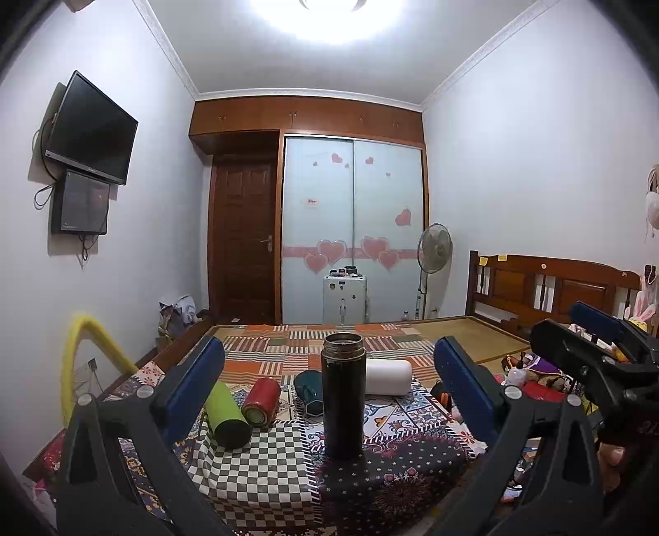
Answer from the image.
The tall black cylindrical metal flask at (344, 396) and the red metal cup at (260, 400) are 19 centimetres apart.
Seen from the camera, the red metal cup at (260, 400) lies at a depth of 41 centimetres.
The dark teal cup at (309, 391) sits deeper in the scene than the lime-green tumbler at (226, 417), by 12 centimetres.
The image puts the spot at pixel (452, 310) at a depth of 209 centimetres.
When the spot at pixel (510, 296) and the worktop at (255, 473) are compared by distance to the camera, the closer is the worktop at (255, 473).
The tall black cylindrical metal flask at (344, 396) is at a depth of 31 centimetres.
